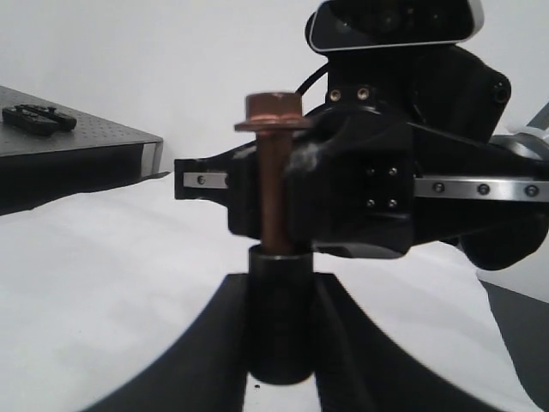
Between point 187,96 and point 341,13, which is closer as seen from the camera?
point 341,13

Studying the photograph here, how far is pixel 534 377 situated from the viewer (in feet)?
1.472

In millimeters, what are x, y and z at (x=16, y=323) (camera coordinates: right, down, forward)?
(-202, 106, 334)

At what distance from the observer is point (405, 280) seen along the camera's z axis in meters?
0.611

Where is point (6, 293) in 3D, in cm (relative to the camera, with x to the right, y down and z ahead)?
(-23.0, 9.0, 36.7)

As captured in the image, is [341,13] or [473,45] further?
[473,45]

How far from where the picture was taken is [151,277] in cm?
44.8

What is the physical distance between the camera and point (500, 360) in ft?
1.517

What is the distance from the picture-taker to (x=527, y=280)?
70.3 cm

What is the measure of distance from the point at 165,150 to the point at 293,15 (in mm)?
370

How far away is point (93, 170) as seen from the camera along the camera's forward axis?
2.293ft

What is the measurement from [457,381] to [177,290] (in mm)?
286

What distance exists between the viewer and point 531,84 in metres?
0.664

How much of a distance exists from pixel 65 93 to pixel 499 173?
0.965 meters

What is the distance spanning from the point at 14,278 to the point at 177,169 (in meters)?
0.291

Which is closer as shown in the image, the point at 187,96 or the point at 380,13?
the point at 380,13

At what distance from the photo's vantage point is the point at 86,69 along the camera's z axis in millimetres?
897

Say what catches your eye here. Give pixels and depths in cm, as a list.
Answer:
- black sleeve (280,344): 10.3 cm
- copper bolt (272,162): 10.3 cm
